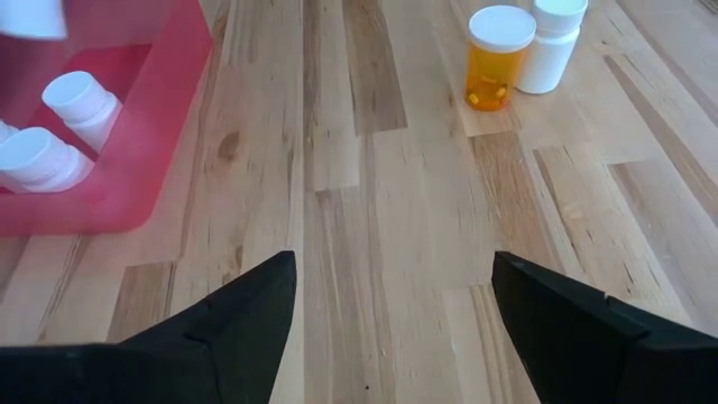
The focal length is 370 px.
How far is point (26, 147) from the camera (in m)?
0.231
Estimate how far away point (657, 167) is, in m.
0.254
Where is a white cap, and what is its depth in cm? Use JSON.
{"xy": [502, 24], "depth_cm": 25.3}
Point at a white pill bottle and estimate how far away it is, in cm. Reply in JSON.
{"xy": [536, 79], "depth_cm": 29.1}
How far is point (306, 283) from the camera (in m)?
0.240
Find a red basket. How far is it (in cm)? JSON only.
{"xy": [138, 43], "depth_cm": 39.9}
